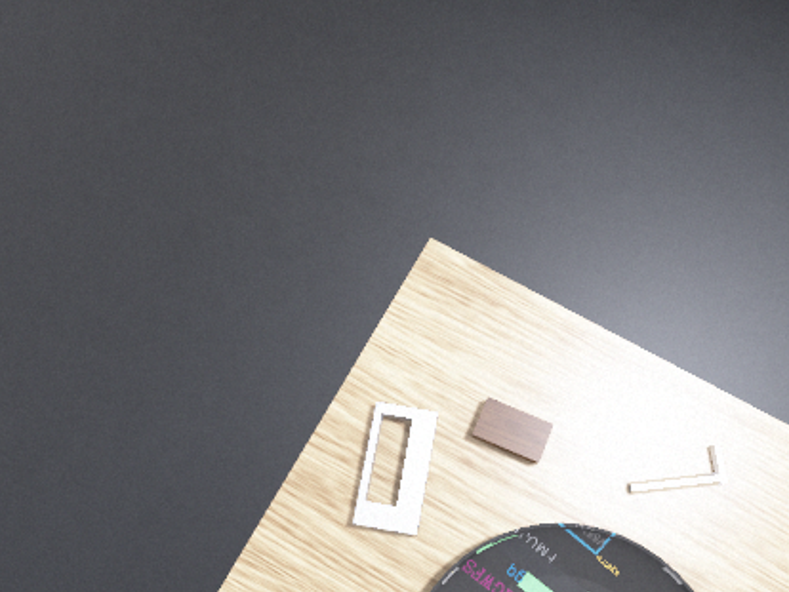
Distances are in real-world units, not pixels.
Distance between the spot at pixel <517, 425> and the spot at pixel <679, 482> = 12.7 cm
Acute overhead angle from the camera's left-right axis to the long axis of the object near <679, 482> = 5 deg
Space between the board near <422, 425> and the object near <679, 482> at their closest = 14.8 cm
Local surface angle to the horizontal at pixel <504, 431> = 0 deg
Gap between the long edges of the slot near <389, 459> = 2.3 cm
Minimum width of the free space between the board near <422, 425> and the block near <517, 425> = 2.7 cm
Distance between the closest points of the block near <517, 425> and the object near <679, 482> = 6.8 cm
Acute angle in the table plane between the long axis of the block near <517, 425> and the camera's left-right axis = 24 deg
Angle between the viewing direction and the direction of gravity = 17 deg
